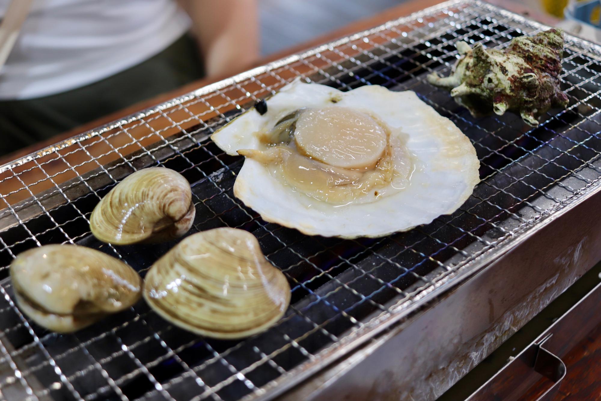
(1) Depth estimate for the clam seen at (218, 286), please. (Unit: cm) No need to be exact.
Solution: 27
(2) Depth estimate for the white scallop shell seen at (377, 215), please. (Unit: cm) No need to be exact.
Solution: 32
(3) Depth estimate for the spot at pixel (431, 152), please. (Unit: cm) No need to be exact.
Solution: 35
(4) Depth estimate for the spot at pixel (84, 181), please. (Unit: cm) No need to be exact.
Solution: 34
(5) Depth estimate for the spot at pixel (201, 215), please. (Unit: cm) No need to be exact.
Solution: 33
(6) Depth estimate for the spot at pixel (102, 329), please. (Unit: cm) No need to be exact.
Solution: 29
